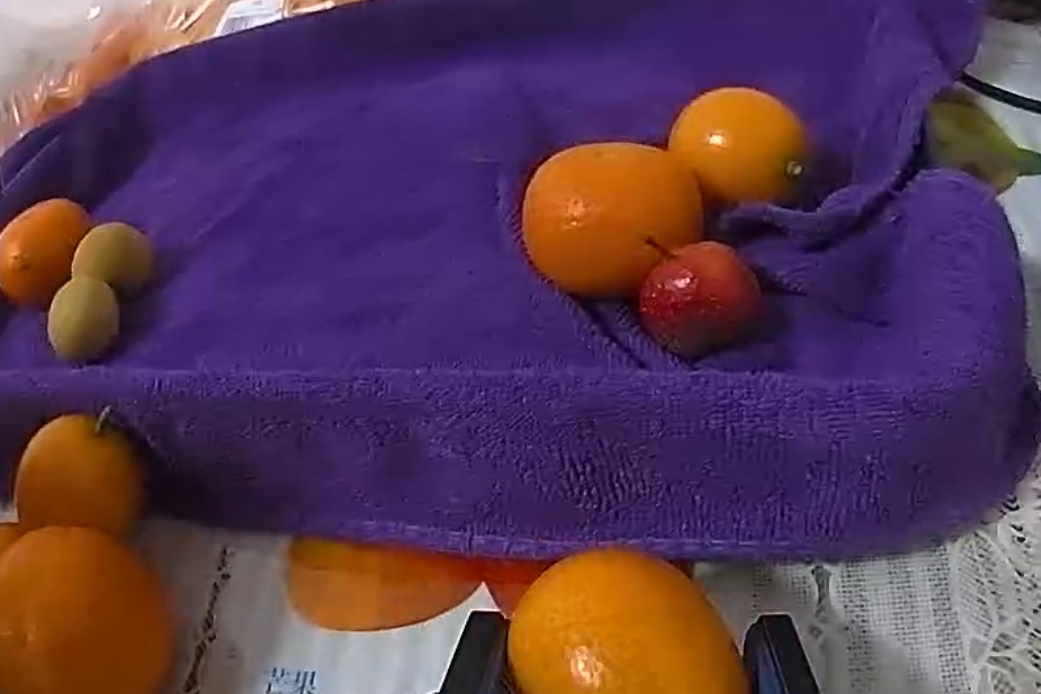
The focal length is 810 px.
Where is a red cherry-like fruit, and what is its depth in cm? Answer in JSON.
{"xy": [697, 300], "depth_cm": 15.5}
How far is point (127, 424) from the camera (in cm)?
14.7
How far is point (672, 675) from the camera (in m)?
0.099
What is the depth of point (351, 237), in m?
0.221
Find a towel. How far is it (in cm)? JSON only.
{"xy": [530, 411], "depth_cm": 12.4}
